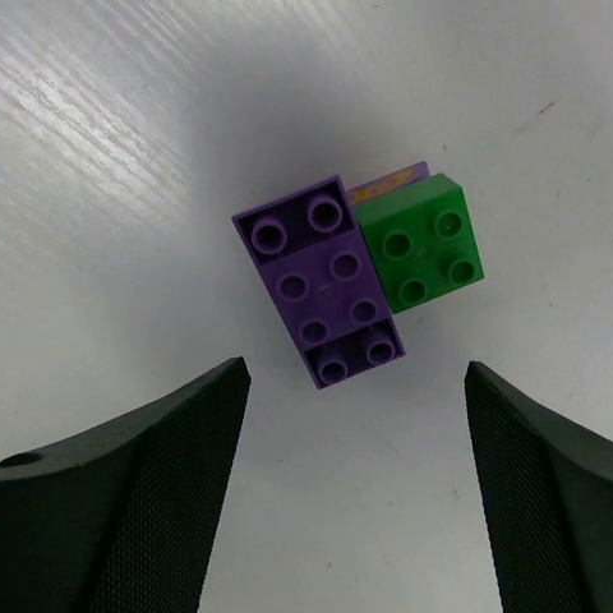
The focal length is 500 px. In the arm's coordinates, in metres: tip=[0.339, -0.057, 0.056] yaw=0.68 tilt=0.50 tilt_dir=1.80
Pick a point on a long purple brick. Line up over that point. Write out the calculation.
Long purple brick: pixel (321, 282)
Spot straight below the gripper: (347, 351)
Offset right in the image ≈ -0.008 m
Offset up in the image ≈ 0.024 m
Image right, in the arm's axes = (cos(yaw), sin(yaw)) = (cos(0.68), sin(0.68)) = (0.778, 0.629)
Image up, in the arm's axes = (-sin(yaw), cos(yaw)) = (-0.629, 0.778)
Move = offset right × image right + offset up × image up = -0.008 × (0.778, 0.629) + 0.024 × (-0.629, 0.778) = (-0.021, 0.014) m
New position = tip + move = (0.339, -0.057) + (-0.021, 0.014) = (0.318, -0.043) m
Length of the move = √((-0.021)² + 0.014²) = 0.025 m
Already lined up (within 0.02 m)? 0.025 ≥ 0.02, so no
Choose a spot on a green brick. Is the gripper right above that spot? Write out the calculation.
Green brick: pixel (423, 243)
Spot straight below the gripper: (347, 351)
Offset right in the image ≈ 0.023 m
Offset up in the image ≈ 0.034 m
Image right, in the arm's axes = (cos(yaw), sin(yaw)) = (cos(0.68), sin(0.68)) = (0.778, 0.629)
Image up, in the arm's axes = (-sin(yaw), cos(yaw)) = (-0.629, 0.778)
Move = offset right × image right + offset up × image up = 0.023 × (0.778, 0.629) + 0.034 × (-0.629, 0.778) = (-0.003, 0.041) m
New position = tip + move = (0.339, -0.057) + (-0.003, 0.041) = (0.336, -0.016) m
Length of the move = √((-0.003)² + 0.041²) = 0.041 m
Lined up (within 0.02 m)? 0.041 ≥ 0.02, so no
